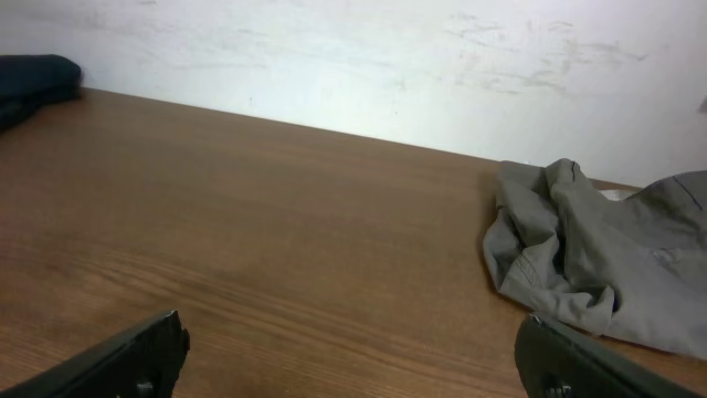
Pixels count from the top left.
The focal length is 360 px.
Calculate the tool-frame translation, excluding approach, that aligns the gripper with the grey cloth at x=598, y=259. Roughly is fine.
Right: 212 millimeters, then down: 104 millimeters

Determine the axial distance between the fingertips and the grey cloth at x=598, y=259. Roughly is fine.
186 millimeters

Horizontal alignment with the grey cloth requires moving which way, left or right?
Right

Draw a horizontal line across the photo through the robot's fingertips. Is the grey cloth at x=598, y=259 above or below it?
Above

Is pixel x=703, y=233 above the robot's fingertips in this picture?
Yes

